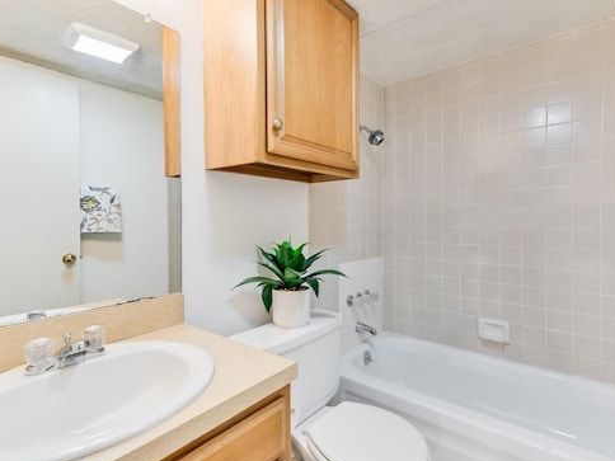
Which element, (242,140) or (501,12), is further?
(501,12)

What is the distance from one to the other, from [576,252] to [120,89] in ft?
7.12

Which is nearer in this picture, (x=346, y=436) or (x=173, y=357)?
(x=173, y=357)

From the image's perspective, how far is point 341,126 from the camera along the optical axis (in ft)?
4.46

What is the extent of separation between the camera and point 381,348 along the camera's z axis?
2184 millimetres

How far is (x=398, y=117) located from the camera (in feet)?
7.44

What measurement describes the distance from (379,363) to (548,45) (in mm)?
2122

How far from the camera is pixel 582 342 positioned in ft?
5.36

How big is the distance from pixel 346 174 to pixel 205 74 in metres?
0.68

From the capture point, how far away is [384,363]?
7.08 feet

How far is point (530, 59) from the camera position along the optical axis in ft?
5.67

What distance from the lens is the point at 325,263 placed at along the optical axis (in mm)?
1860

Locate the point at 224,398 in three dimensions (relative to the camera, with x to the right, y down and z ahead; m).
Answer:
(-0.17, 0.34, 0.68)

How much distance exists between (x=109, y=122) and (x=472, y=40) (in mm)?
1814

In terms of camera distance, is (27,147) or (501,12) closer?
(27,147)

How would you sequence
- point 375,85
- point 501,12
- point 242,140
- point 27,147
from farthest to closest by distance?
point 375,85 > point 501,12 > point 242,140 > point 27,147

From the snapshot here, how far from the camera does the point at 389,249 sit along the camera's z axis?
7.68 ft

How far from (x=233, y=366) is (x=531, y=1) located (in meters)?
1.91

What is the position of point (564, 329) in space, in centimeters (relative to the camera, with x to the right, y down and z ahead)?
(138, 53, 168)

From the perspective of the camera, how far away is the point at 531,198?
1764mm

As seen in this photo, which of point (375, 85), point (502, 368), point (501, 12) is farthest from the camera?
point (375, 85)

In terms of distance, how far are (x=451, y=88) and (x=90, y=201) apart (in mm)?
2048

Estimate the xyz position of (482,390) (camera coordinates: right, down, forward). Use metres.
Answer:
(1.04, 0.95, 1.90)
